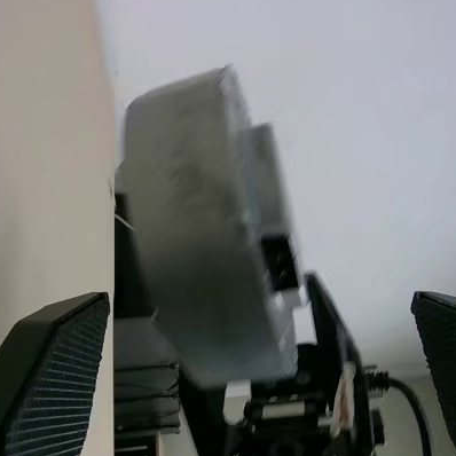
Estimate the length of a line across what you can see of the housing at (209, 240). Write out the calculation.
Real size ≈ 7.2 cm
Edge pixels: (180, 80), (236, 381)
Size in pixels = √((236 - 180)² + (381 - 80)²) = 306 px
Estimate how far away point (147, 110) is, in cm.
9.7
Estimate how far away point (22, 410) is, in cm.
6.1
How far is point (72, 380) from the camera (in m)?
0.08
